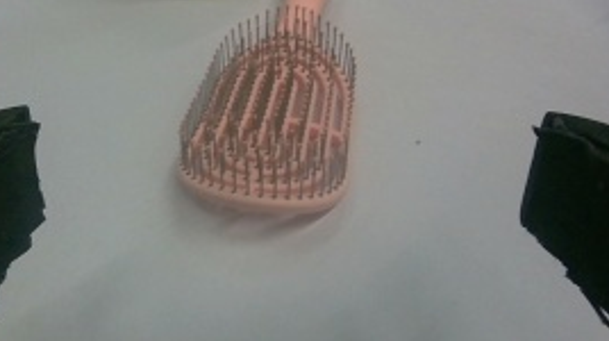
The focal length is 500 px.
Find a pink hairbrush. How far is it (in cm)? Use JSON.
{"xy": [264, 126], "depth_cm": 21.8}
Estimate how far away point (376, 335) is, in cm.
15.9
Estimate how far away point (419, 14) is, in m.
0.331
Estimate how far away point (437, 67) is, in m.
0.280
